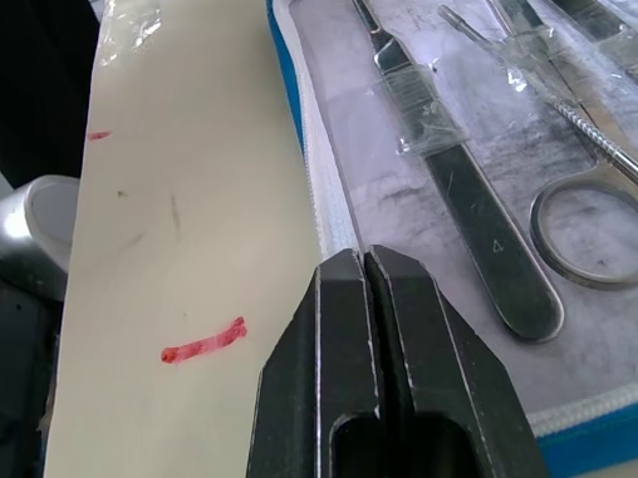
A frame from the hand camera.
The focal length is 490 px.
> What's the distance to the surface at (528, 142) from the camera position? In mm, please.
117
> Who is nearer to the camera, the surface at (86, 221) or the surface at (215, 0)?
surface at (86, 221)
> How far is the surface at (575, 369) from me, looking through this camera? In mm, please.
86
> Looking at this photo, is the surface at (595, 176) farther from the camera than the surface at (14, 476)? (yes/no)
No
